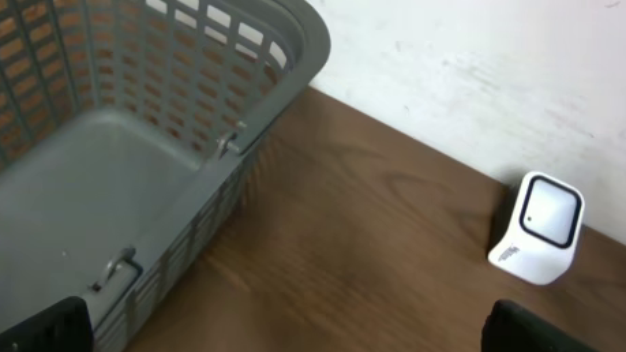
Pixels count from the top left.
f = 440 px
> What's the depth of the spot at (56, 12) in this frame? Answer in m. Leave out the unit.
0.403
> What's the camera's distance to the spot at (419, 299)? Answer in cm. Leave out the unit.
55.1
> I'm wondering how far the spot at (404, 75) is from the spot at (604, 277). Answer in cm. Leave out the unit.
39.5
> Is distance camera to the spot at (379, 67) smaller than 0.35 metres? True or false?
false
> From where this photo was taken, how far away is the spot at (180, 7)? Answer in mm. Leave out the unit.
394
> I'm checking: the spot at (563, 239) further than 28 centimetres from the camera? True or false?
true
